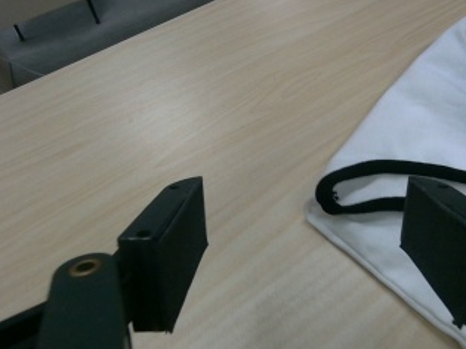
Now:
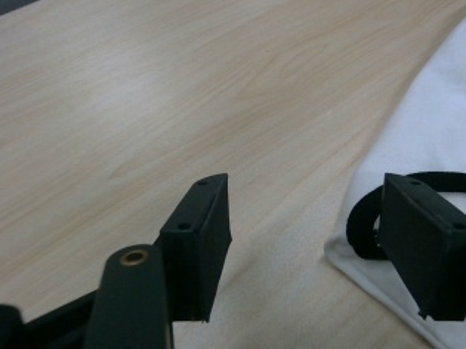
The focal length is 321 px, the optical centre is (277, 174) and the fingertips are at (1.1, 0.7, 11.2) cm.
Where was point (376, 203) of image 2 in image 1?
[340, 180]
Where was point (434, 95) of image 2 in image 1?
[395, 107]
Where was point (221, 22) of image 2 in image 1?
[242, 58]
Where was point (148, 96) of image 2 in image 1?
[185, 111]
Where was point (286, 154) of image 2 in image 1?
[282, 150]
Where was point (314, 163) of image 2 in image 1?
[302, 156]
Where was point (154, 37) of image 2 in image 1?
[192, 70]
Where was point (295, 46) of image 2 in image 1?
[296, 74]
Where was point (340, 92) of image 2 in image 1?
[327, 106]
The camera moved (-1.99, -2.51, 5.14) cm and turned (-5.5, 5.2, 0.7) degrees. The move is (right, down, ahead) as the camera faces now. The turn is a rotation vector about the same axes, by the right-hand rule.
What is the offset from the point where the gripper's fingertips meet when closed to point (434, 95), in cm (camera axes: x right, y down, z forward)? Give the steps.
Same point in image 1: (395, 107)
Lens distortion: small
With the camera's turn undone = (395, 107) rotated by (5.5, -5.2, -0.7) degrees = (364, 75)
Disparity in x = 364 − 434 = -70 px
Pixels from centre = 364 − 277 = 87 px
Depth = (focal length × move right − pixels from centre × move ahead) ÷ disparity = (321 × (-1.99) − 87 × 5.14) ÷ (-70) = (-638.79 − 447.18) ÷ (-70) = -1085.97 ÷ (-70) = 15.5 cm
Right of the camera = (x − centre x) × depth ÷ focal length = (434 − 277) × 15.5 ÷ 321 = 7.6 cm
Down from the camera = (y − centre y) × depth ÷ focal length = (95 − 174) × 15.5 ÷ 321 = -3.8 cm
Offset = (right, down, depth) − fingertips = (7.6, -3.8, 15.5) − (1.1, 0.7, 11.2) = (6.5, -4.5, 4.3) cm
Is that point where the fingertips would close? no
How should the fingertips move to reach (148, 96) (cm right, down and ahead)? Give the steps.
Same point in image 1: (185, 111)
Lens distortion: small
With the camera's turn undone = (185, 111) rotated by (5.5, -5.2, -0.7) degrees = (149, 77)
Disparity in y = 77 − 96 = -19 px
Pixels from centre = 77 − 174 = -97 px
Depth = (focal length × move down − pixels from centre × move ahead) ÷ disparity = (321 × (-2.51) − (-97) × 5.14) ÷ (-19) = (-805.71 − (-498.58)) ÷ (-19) = -307.13 ÷ (-19) = 16.2 cm
Right of the camera = (x − centre x) × depth ÷ focal length = (148 − 277) × 16.2 ÷ 321 = -6.5 cm
Down from the camera = (y − centre y) × depth ÷ focal length = (96 − 174) × 16.2 ÷ 321 = -3.9 cm
Offset = (right, down, depth) − fingertips = (-6.5, -3.9, 16.2) − (1.1, 0.7, 11.2) = (-7.6, -4.6, 5.0) cm
Is that point where the fingertips would close? no
